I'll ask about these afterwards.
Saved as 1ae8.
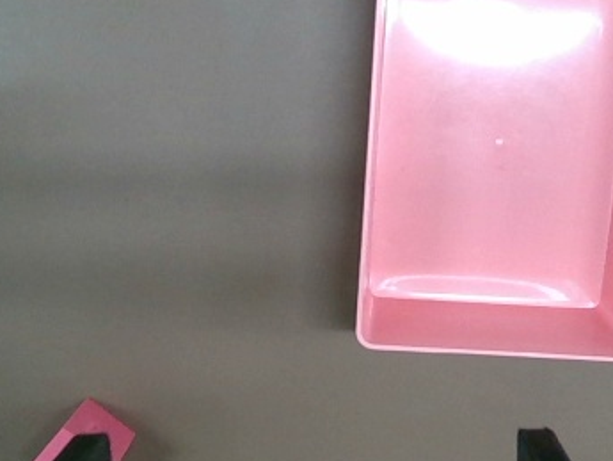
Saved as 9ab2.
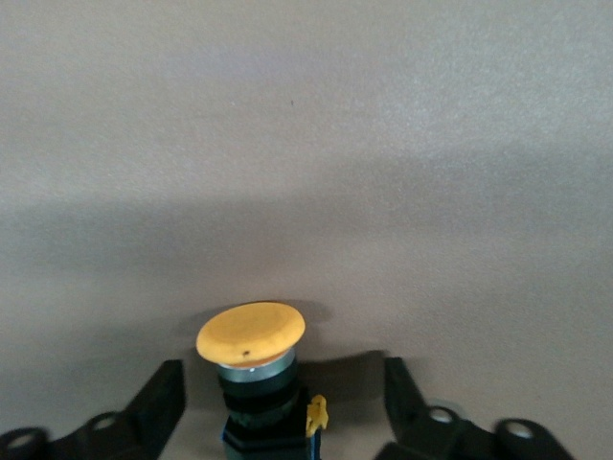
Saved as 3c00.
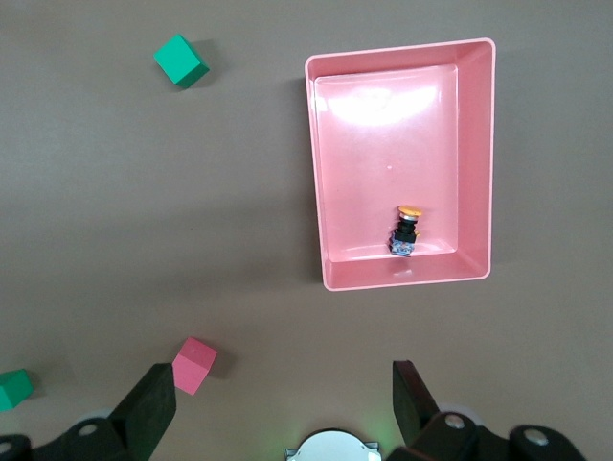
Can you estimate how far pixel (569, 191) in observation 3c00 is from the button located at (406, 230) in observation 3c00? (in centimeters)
around 27.9 centimetres

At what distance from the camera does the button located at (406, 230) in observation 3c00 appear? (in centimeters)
around 59.7 centimetres

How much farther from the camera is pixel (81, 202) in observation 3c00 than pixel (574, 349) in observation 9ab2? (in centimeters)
47.3 centimetres

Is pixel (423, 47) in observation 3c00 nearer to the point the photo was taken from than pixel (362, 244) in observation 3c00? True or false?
true

